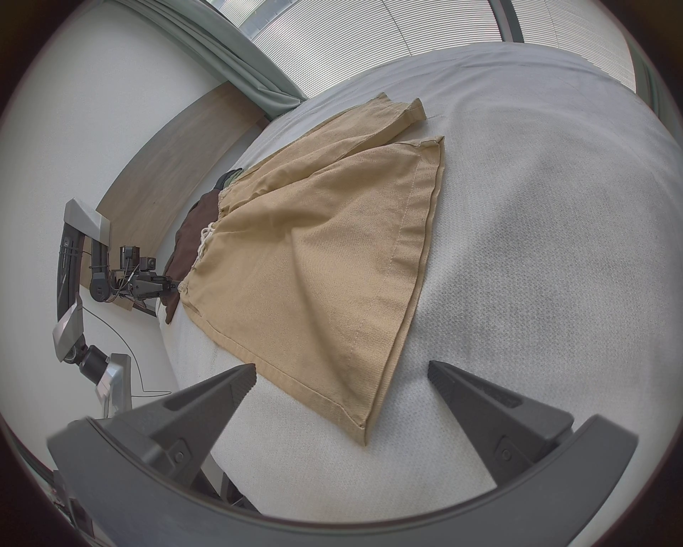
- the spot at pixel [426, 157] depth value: 0.138 meters
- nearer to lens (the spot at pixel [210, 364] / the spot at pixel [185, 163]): The spot at pixel [210, 364]
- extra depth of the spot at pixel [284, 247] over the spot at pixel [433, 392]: 0.116 meters
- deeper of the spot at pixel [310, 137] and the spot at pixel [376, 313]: The spot at pixel [310, 137]
